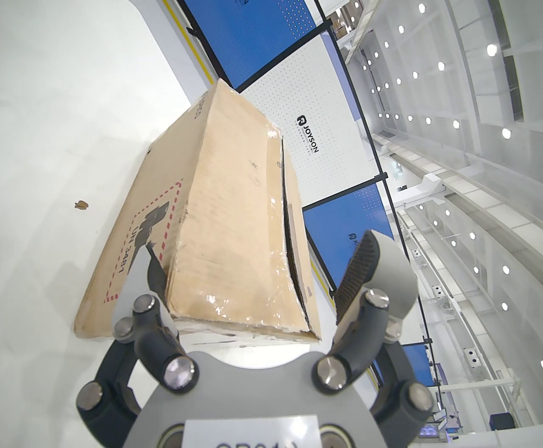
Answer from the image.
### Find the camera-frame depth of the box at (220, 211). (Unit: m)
0.180 metres from the camera.

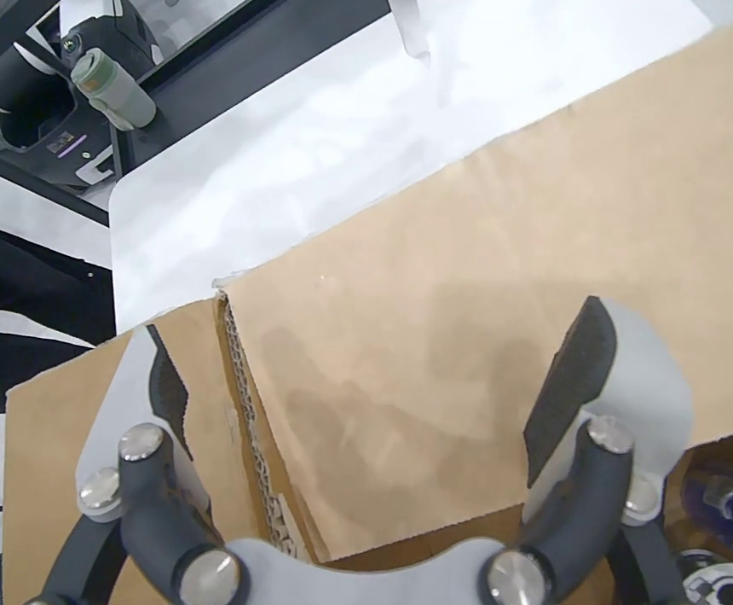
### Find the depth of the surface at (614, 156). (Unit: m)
0.139 metres from the camera.

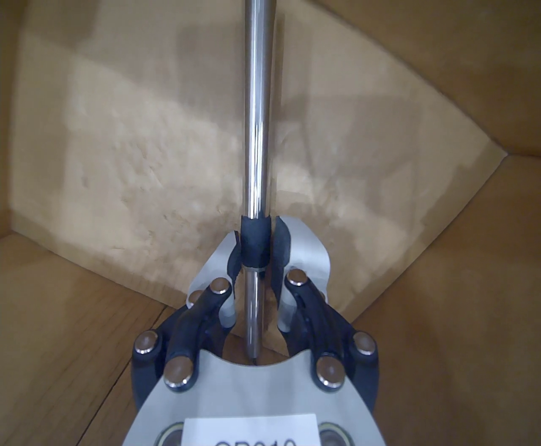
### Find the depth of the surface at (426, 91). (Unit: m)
0.101 metres from the camera.

